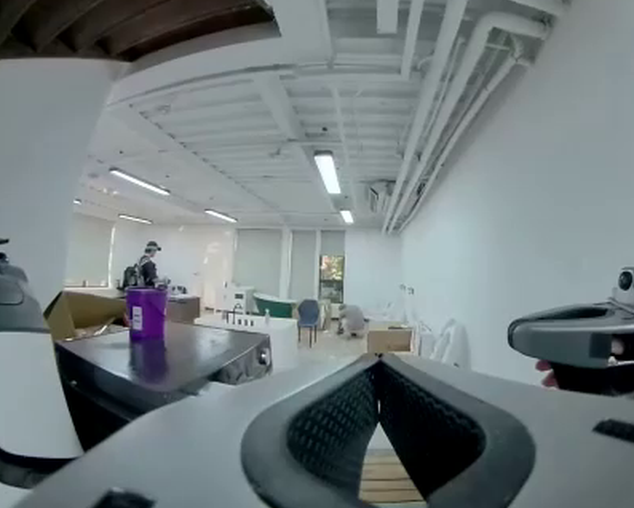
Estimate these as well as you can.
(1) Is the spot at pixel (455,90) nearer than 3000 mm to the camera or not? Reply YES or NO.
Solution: YES
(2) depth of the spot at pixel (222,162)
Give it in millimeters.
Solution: 3437 mm
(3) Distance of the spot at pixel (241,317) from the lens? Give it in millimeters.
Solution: 3736 mm
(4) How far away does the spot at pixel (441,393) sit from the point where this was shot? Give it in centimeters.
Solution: 6.7 cm
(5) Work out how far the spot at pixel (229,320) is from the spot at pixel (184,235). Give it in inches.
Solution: 102.7 in
